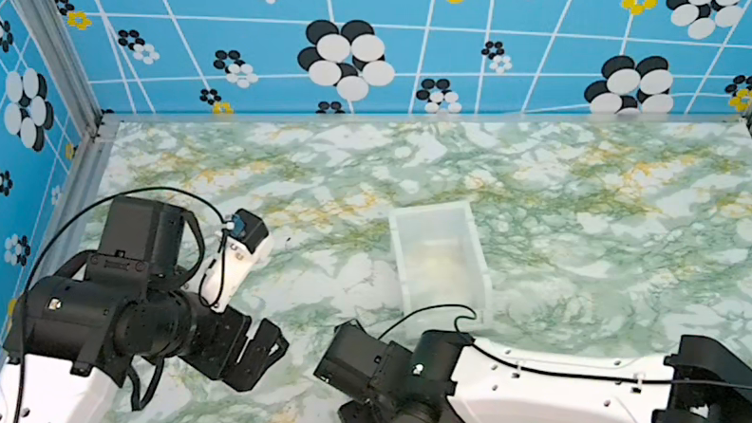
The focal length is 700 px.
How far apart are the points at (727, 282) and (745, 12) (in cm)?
42.3
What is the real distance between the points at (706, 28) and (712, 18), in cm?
2.0
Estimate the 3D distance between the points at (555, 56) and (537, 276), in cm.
38.2
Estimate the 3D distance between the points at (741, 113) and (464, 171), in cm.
52.3
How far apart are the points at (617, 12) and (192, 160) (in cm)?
73.2
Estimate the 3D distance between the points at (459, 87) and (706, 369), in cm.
79.9
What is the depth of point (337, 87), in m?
1.224
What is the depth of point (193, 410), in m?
0.905
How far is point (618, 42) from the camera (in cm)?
114.7
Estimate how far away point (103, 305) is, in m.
0.481
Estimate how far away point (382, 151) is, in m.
1.178
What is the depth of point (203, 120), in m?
1.239
